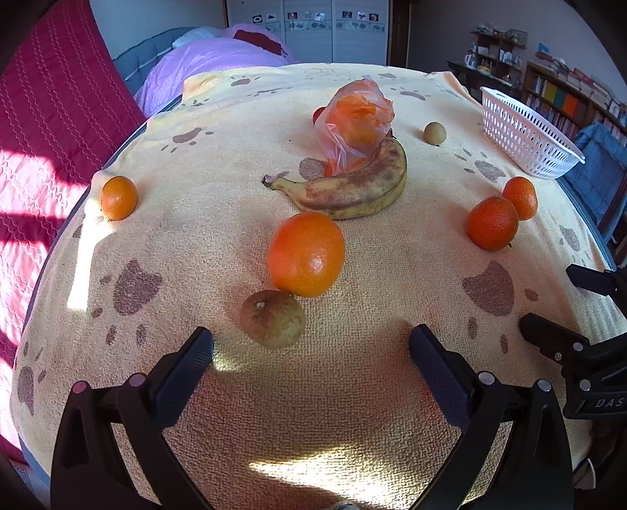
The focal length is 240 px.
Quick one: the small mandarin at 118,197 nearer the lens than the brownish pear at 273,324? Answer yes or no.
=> no
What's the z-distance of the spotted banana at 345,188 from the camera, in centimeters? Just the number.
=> 14.3
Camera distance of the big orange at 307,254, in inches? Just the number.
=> 4.0
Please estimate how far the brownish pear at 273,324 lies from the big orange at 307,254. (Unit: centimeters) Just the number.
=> 3.2
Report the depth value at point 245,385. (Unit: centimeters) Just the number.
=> 9.5
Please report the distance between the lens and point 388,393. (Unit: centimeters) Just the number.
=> 9.2
